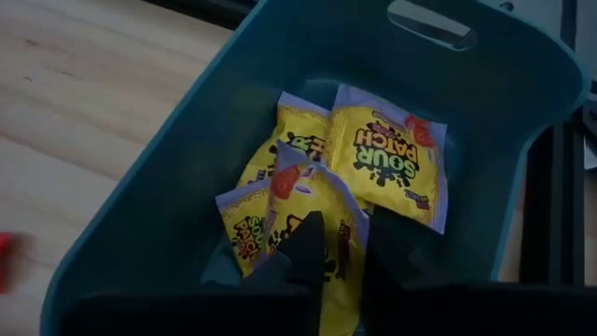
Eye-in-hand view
Question: How wide is the yellow candy packet at pixel (384, 144), for grasping purposes?
(A) 4 centimeters
(B) 2 centimeters
(C) 7 centimeters
(D) 1 centimeter
Answer: (C)

